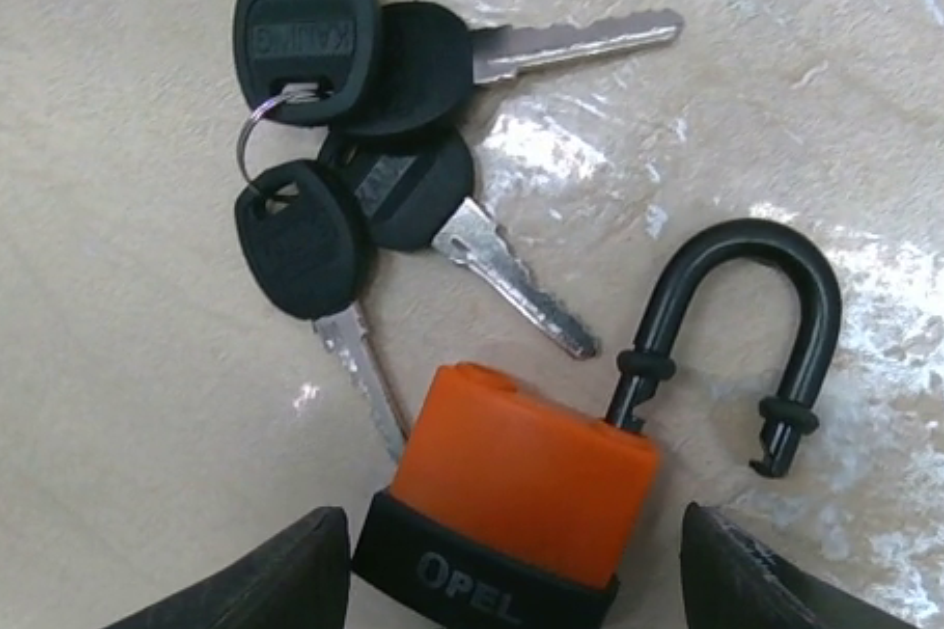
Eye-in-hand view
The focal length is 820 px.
(1) The key at (411,187) right or left of gripper?
Solution: left
(2) State which way the black shackle at (770,243) must move sideways for it to be horizontally centred in the photo.
Solution: left
(3) From the black shackle at (770,243), which vertical direction in the image leads to the orange padlock at (498,528)? Say up or down.
Solution: down
(4) If someone slid the orange padlock at (498,528) over to the key at (411,187), would it travel up or down in the frame?
Solution: up
(5) Which side of the image would the black shackle at (770,243) move toward on its way to the orange padlock at (498,528), the left or the right?
Solution: left
